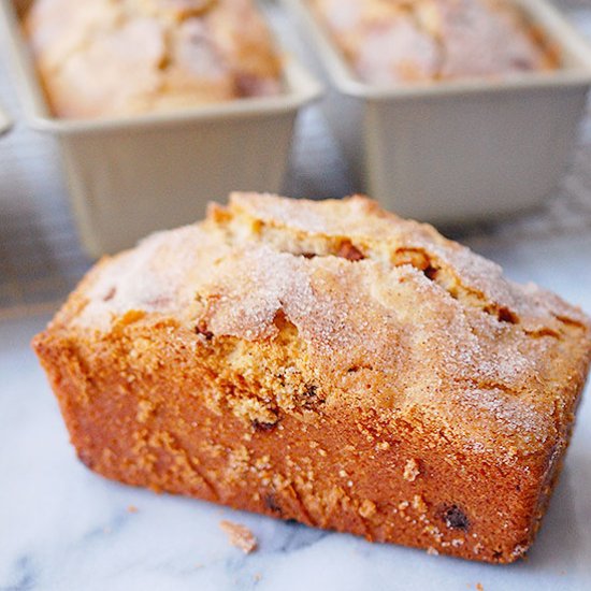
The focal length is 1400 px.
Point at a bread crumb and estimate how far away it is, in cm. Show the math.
Pixel: (240, 536)
Opposite edges: (220, 521), (255, 549)
Size in pixels = sqrt((255 - 220)^2 + (549 - 521)^2) = 45 px
Physical size ≈ 1.2 cm
Distance from the camera = focal length * physical size / size in pixels = 1400 * 1.2 / 45 = 37.3 cm
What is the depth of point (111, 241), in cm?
47.9
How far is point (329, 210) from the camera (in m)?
0.395
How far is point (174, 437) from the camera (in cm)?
38.0
